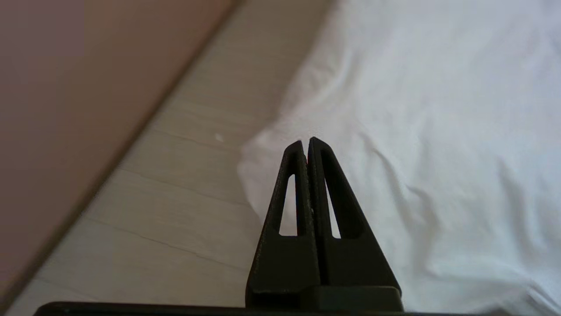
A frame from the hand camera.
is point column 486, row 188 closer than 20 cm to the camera No
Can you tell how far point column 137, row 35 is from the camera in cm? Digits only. 101.6
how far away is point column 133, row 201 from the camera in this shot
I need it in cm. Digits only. 99.6
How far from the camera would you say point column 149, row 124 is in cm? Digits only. 119.1
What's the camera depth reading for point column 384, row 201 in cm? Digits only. 40.2
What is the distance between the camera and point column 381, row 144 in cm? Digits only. 39.9
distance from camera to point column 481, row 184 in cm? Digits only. 37.0
